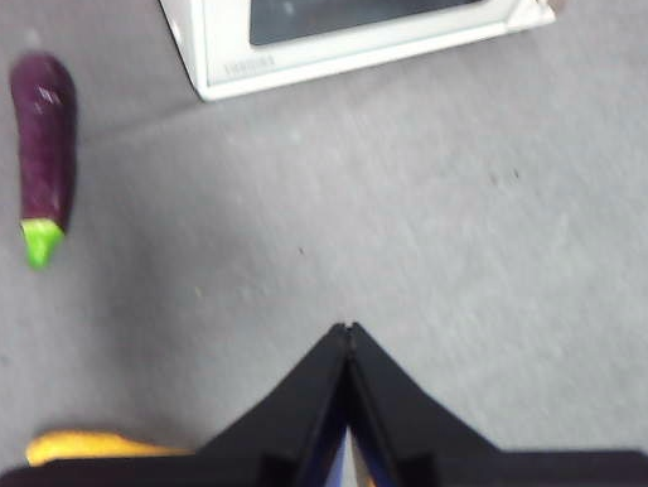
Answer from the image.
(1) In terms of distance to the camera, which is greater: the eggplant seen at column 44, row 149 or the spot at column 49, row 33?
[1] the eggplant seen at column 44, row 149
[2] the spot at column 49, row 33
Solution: [2]
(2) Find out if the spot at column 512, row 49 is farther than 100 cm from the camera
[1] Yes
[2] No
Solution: [2]
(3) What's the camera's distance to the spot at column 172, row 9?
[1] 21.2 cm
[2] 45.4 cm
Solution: [2]
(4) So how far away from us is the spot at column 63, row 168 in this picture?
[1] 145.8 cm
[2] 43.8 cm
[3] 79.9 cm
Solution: [2]
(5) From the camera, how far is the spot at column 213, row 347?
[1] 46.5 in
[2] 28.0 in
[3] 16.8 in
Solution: [3]
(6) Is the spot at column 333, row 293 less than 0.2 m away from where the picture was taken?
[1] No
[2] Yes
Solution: [1]
